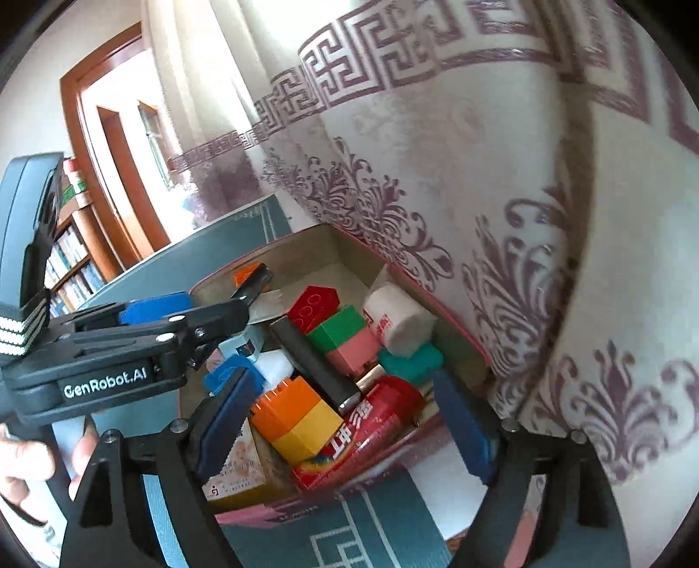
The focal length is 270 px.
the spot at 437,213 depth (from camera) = 4.8 inches.
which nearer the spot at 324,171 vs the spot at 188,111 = The spot at 324,171.
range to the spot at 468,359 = 5.7 inches.
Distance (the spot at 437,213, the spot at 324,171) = 5.4 inches.
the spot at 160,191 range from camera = 90.8 inches.
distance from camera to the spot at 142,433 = 7.7 inches.
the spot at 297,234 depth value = 11.5 inches.
